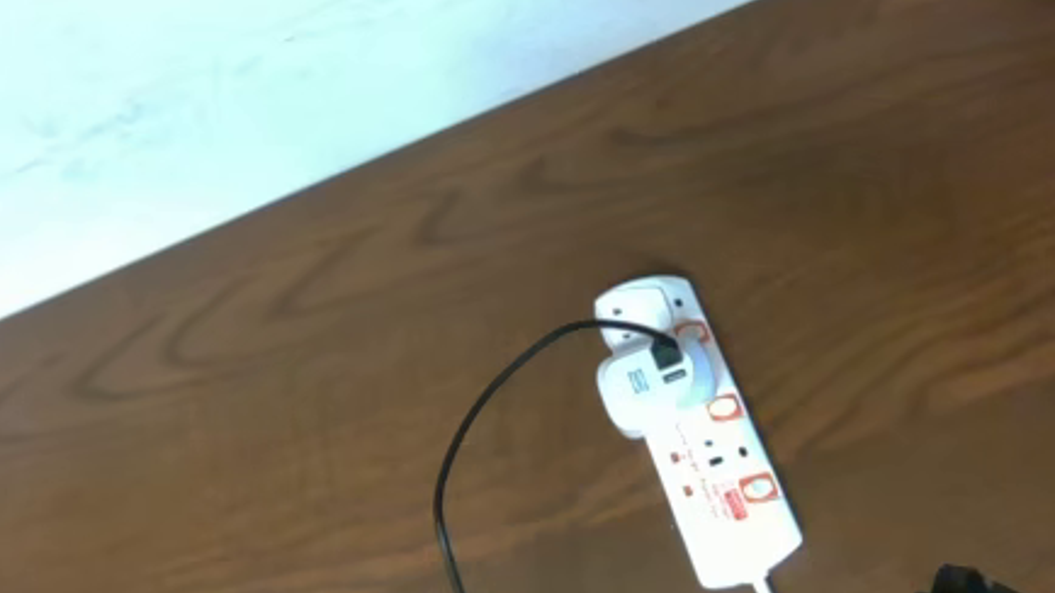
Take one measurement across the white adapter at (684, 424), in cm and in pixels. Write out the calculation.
Actual span: about 20.8 cm
Endpoints: (622, 284), (754, 582)
Span in the image = sqrt((754 - 622)^2 + (582 - 284)^2) = 326 px
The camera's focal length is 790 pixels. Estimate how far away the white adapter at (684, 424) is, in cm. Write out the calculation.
Depth = focal length * actual span / span in the image = 790 * 20.8 / 326 = 50.4 cm
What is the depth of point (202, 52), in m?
0.537
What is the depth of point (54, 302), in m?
0.724
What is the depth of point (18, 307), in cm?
72.6
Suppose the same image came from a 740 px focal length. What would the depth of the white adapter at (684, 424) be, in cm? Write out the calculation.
Depth = focal length * actual span / span in the image = 740 * 20.8 / 326 = 47.2 cm
